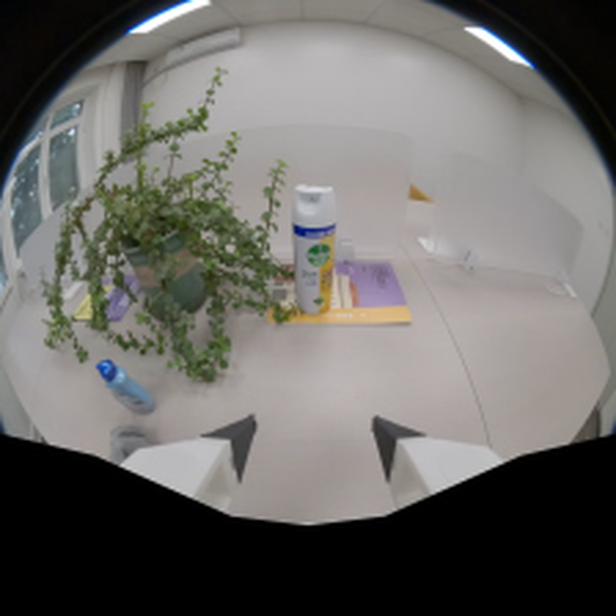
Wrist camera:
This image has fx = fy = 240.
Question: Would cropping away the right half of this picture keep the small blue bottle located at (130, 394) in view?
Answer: yes

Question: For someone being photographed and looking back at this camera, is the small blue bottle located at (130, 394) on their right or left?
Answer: right

